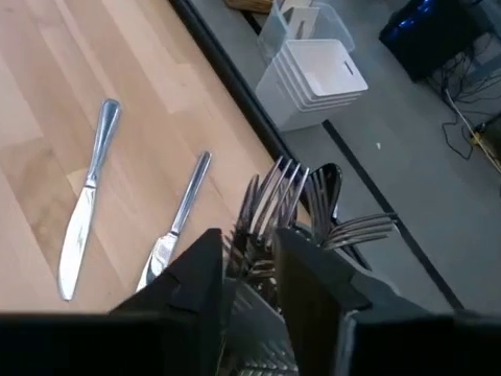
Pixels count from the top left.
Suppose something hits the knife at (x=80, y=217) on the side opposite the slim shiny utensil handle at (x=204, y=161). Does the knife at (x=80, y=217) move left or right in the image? Right
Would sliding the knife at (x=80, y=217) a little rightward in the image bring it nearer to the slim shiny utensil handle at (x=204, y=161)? Yes
